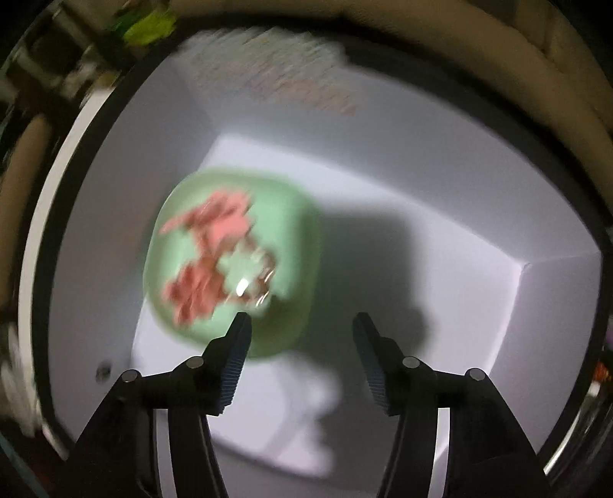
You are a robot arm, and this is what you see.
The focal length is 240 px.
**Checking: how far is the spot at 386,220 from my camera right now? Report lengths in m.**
0.200

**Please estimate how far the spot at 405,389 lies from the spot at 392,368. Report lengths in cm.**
1.0

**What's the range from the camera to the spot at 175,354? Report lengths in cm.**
19.9

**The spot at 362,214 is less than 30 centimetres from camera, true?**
Yes

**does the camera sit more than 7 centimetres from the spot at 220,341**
Yes

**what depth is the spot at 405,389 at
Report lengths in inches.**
2.5

